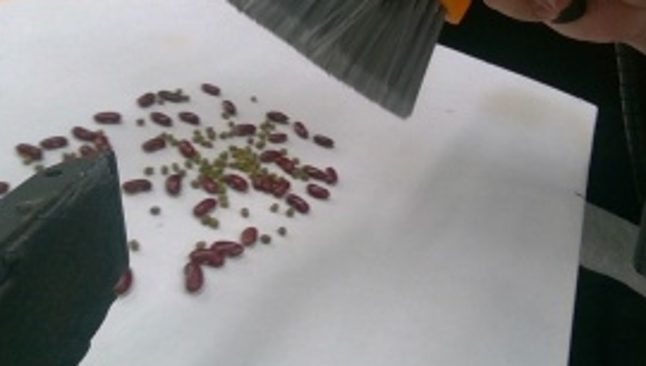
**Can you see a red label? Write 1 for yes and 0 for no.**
0

**Find any scattered beans. Give the pixel, then the depth in centimetres.**
(214, 166), 32.3cm

